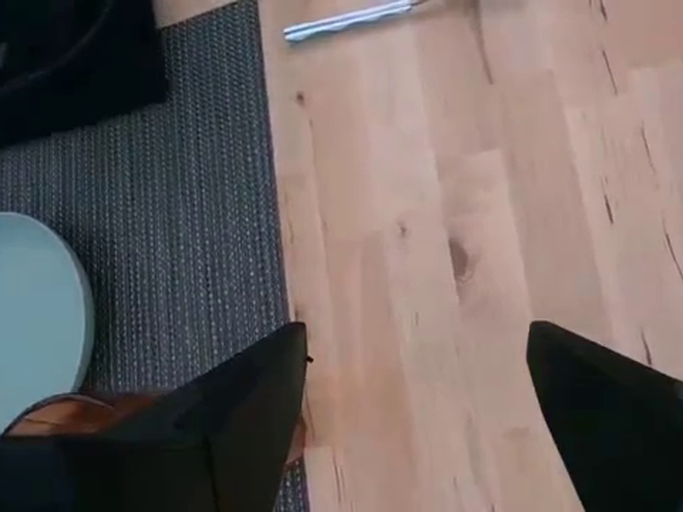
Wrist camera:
Q1. Which one is farther, camera-wise: the spot at pixel 161,286 or the spot at pixel 414,468?
A1. the spot at pixel 161,286

Q2. Looking at this photo, would you say the spot at pixel 81,148 is nearer to the camera than the spot at pixel 423,312? Reply YES or NO.
A2. NO

Q3. Please estimate how far the spot at pixel 78,140 lies from the spot at pixel 423,312.
A3. 13.5 inches

Q4. The spot at pixel 484,209 vs the spot at pixel 78,140, which is nearer the lens?
A4. the spot at pixel 484,209

Q5. Give the depth of the spot at pixel 293,43 relative to the camera.
A5. 14.6 inches

